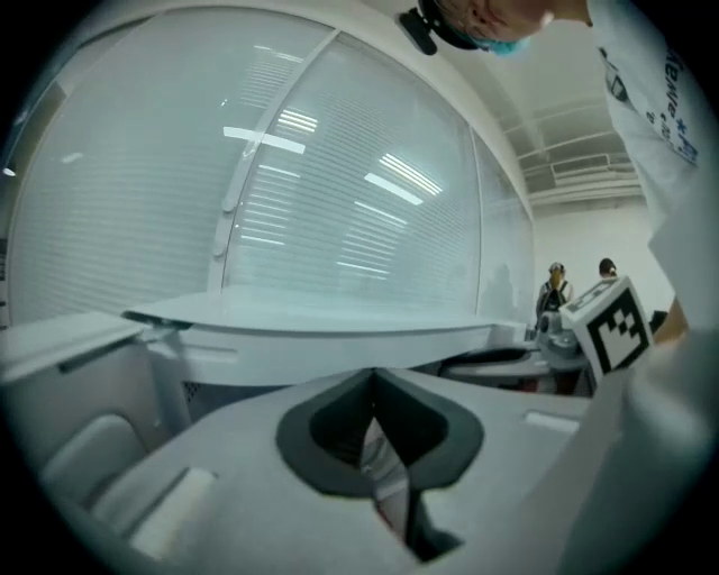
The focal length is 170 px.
distance from camera to point <422, 237>? A rough figure will do. Tell me briefly. Answer: From the viewpoint of this photo, point <422, 237> is 663 millimetres away.
Estimate how far from the lens point <328, 283> is. A rough figure will do. Tell me briefly. Answer: From the lens, point <328, 283> is about 472 millimetres away.
Tell me how far into the scene point <309, 204> sits, measured from the camera. A rough figure will do. Tell me briefly. Answer: Point <309, 204> is at a depth of 433 millimetres.
Could you work out the distance between point <326, 271> and point <287, 288>? A rough figure will do. Tell me briefly. Answer: Measured point to point, point <326, 271> and point <287, 288> are 117 millimetres apart.
